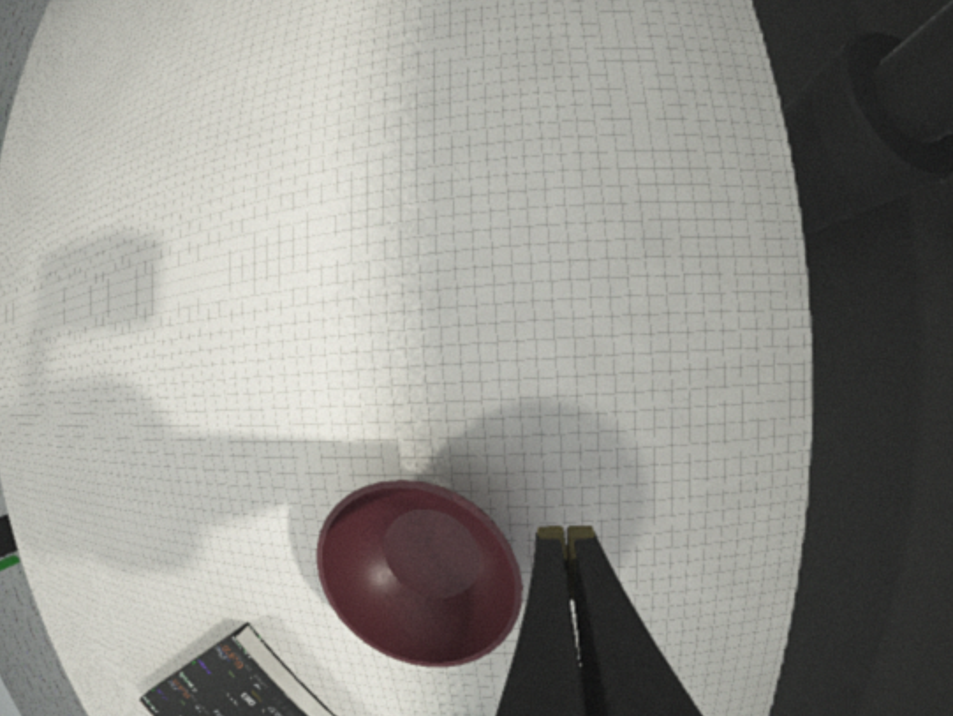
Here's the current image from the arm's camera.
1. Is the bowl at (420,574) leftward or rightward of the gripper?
That's left.
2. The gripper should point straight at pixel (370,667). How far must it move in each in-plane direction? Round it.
That's 0.10 m left and 0.14 m down.
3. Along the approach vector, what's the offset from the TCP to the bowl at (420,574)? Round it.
It's 0.08 m.
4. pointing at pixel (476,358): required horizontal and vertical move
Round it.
Go 0.03 m left and 0.03 m up.
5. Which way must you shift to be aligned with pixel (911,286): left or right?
My answer: right.
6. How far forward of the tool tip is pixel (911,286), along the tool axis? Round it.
Around 0.17 m to go.
